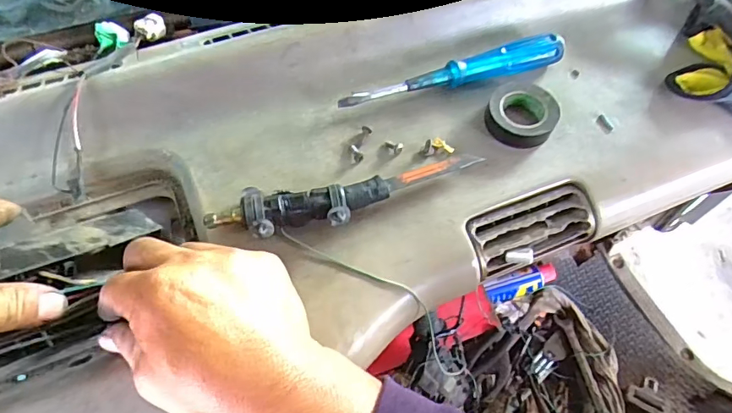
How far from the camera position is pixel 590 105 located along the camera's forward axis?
406 mm

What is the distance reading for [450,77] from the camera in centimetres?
40.0

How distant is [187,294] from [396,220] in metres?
0.153

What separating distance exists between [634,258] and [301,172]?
4.634 feet

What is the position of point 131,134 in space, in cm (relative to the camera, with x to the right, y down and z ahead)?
(-18.0, -5.5, 38.0)

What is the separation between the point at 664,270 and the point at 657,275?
0.033 m

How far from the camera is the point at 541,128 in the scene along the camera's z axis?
0.374 m

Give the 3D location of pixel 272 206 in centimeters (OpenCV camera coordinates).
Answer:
(-6.3, 0.0, 33.4)

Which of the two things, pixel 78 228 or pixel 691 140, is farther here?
pixel 691 140

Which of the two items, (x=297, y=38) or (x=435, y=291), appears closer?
(x=435, y=291)

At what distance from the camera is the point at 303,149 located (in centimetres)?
38.4

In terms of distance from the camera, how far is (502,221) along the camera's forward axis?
375 mm

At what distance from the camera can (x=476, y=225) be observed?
363 millimetres

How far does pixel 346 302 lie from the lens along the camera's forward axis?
12.78 inches

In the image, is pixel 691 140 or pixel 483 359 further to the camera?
pixel 483 359

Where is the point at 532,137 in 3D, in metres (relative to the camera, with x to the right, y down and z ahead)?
(0.128, -0.053, 0.379)

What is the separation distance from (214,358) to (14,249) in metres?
0.146

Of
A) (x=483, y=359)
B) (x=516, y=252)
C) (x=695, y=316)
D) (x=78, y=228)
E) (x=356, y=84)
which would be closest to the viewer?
(x=78, y=228)

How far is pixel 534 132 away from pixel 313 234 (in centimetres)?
18.4

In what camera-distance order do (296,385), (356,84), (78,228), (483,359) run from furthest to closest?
(483,359) → (356,84) → (78,228) → (296,385)

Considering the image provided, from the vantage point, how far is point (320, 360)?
0.908 feet

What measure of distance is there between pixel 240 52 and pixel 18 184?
188 millimetres

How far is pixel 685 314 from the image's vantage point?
55.80 inches
